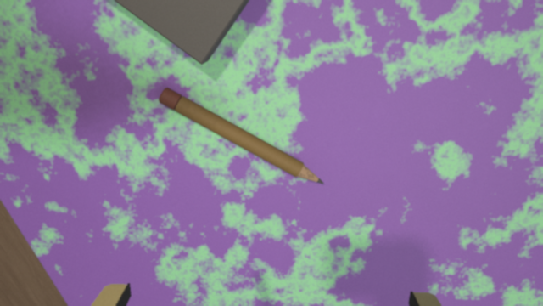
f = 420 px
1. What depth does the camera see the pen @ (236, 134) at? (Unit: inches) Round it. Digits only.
10
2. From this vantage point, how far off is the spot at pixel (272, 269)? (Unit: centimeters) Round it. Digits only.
28
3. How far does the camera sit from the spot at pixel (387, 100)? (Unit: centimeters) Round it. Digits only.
24
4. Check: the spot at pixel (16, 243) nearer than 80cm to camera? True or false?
false
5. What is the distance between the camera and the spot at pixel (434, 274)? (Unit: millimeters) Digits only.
280
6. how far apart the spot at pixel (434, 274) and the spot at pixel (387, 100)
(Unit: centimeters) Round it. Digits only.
13
